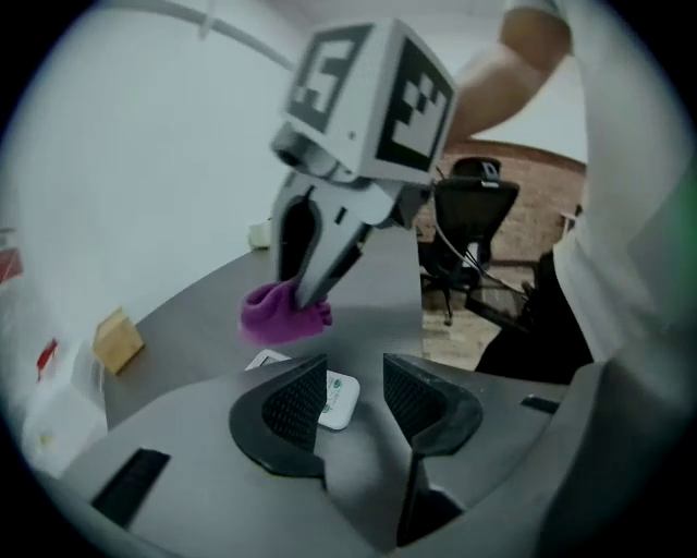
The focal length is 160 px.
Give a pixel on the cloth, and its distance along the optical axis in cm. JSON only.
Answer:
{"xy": [284, 315], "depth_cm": 13.0}

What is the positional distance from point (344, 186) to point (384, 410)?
182 millimetres

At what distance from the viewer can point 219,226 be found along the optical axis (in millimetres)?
602

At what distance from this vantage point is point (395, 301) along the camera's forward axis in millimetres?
262

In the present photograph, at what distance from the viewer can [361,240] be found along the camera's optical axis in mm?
101

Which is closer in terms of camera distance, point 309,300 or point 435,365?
point 435,365

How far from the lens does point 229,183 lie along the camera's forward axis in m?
0.610

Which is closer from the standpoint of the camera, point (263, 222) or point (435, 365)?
point (435, 365)

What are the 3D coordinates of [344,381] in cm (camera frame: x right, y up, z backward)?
(-0.6, -10.0, -14.3)

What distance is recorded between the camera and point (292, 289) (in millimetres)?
133

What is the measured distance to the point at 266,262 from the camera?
0.559 meters

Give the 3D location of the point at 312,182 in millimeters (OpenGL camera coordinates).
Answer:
(-28, 68, -106)

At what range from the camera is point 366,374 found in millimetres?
161

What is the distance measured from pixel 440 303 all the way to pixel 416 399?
4.619 ft

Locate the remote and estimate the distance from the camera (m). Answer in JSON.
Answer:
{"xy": [340, 398], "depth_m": 0.128}

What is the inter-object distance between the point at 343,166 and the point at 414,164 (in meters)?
0.036

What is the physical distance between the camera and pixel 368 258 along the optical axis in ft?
1.451

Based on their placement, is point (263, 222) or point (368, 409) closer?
point (368, 409)

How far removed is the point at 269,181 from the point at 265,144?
0.238 m
